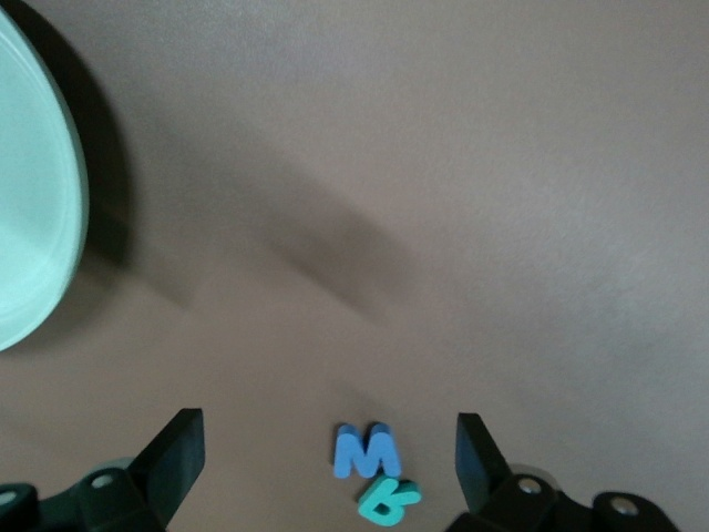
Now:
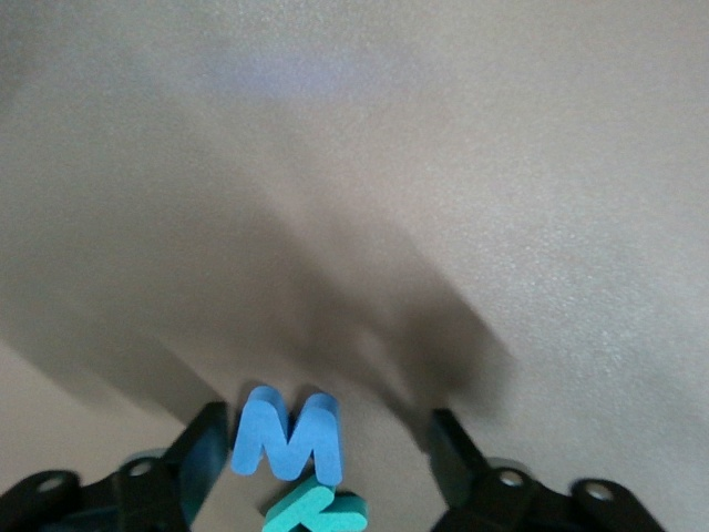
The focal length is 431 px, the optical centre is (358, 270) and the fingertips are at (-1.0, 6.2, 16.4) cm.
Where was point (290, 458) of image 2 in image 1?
[368, 464]
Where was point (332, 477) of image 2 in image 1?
[395, 471]
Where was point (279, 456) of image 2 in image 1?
[362, 464]
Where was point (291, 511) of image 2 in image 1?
[374, 496]
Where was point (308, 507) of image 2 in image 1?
[383, 492]
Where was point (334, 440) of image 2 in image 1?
[392, 449]
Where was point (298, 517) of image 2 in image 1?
[378, 499]
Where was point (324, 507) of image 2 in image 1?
[392, 490]
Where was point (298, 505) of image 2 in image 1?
[377, 492]
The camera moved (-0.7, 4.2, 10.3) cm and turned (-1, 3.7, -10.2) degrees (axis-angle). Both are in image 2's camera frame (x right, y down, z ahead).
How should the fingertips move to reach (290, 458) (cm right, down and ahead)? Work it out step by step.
Match in image 1: (368, 464)
Lens distortion: small, but the parallax is too slight for a reliable depth
Estimated depth ≈ 14.4 cm
Right of the camera = (x - centre x) · depth / focal length = (290 - 358) · 14.4 / 431 = -2.3 cm
Down from the camera = (y - centre y) · depth / focal length = (458 - 270) · 14.4 / 431 = 6.3 cm
Offset = (right, down, depth) - fingertips = (-2.3, 6.3, 14.4) - (-1.0, 6.2, 16.4) = (-1.3, 0.1, -2.0) cm
Between the fingers? yes
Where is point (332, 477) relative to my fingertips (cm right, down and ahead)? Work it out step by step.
Match in image 1: (395, 471)
Lens distortion: small, but the parallax is too slight for a reliable depth
Estimated depth ≈ 14.6 cm
Right of the camera = (x - centre x) · depth / focal length = (332 - 358) · 14.6 / 431 = -0.9 cm
Down from the camera = (y - centre y) · depth / focal length = (477 - 270) · 14.6 / 431 = 7.0 cm
Offset = (right, down, depth) - fingertips = (-0.9, 7.0, 14.6) - (-1.0, 6.2, 16.4) = (0.1, 0.8, -1.8) cm
Between the fingers? yes
